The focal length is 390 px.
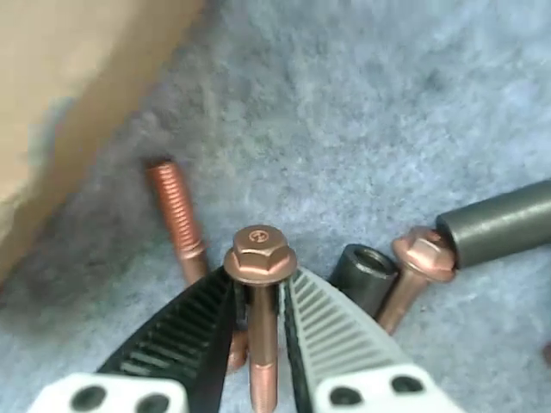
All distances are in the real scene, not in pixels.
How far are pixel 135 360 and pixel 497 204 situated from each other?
0.10m

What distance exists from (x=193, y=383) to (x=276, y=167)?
2.48 inches

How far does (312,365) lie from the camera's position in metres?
0.09

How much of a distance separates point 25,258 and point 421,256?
0.13 m

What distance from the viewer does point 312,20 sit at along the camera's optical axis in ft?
0.33

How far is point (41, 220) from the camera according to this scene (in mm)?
110

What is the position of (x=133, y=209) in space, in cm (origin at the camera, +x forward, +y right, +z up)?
(12.5, -4.6, -0.1)

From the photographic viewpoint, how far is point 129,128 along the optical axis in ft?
0.37

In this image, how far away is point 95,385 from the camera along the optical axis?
0.243 feet

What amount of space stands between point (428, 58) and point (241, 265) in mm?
75

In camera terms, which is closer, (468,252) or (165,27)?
(165,27)

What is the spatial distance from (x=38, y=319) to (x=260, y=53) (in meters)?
0.12

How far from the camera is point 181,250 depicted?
121 mm

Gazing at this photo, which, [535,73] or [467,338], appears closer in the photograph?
[535,73]

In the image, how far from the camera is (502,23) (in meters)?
0.10

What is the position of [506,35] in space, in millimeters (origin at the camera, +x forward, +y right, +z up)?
(100, 59, 44)

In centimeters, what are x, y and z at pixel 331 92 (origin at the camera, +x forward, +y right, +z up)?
(10.8, 1.5, 3.1)

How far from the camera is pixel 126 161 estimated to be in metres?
0.12

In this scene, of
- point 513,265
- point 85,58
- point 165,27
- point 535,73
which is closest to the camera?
point 85,58

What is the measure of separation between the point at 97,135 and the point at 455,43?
94mm

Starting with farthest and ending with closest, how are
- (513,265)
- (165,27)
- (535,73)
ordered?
(513,265), (535,73), (165,27)

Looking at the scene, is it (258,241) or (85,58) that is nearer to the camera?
(85,58)

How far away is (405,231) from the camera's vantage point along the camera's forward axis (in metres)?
0.12
